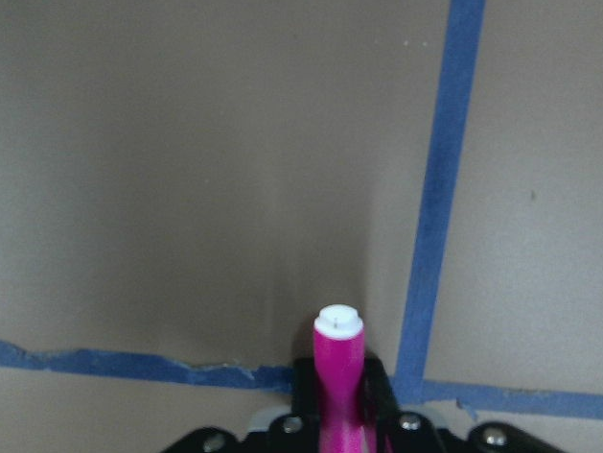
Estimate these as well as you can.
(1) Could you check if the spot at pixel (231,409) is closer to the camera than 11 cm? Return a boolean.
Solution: false
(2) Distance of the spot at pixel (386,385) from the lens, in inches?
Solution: 5.4 in
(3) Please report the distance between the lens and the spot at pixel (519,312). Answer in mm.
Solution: 149 mm
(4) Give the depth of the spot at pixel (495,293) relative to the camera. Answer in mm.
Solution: 147 mm
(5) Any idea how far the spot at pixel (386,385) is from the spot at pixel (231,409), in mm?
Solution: 57 mm
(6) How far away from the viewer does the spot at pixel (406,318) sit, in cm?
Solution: 14.9 cm
